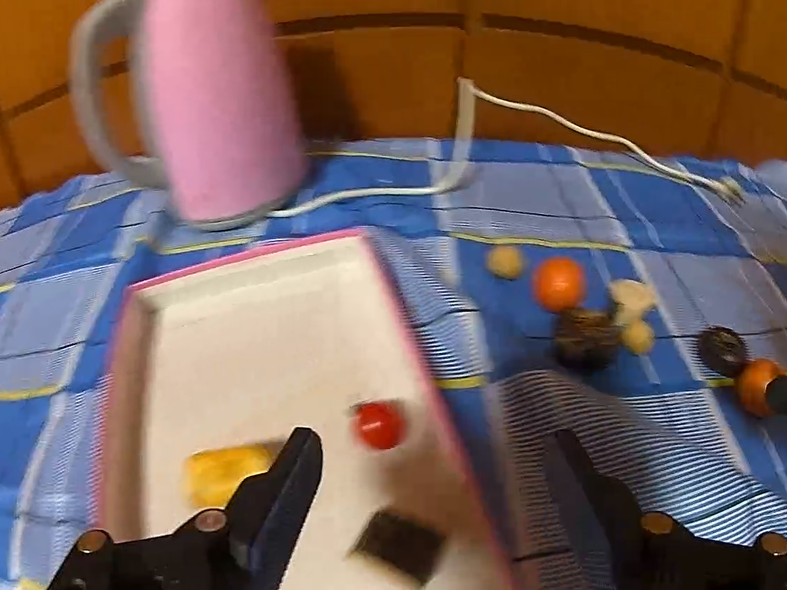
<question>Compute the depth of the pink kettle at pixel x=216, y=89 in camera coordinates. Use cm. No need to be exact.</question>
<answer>28 cm</answer>
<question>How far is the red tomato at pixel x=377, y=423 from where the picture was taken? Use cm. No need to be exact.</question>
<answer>21 cm</answer>
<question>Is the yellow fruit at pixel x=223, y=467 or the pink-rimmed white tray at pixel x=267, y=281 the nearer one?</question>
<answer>the yellow fruit</answer>
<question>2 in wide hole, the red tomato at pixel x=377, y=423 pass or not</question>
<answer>yes</answer>
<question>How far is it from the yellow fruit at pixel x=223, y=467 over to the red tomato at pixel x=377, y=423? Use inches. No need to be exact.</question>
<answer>3 in</answer>
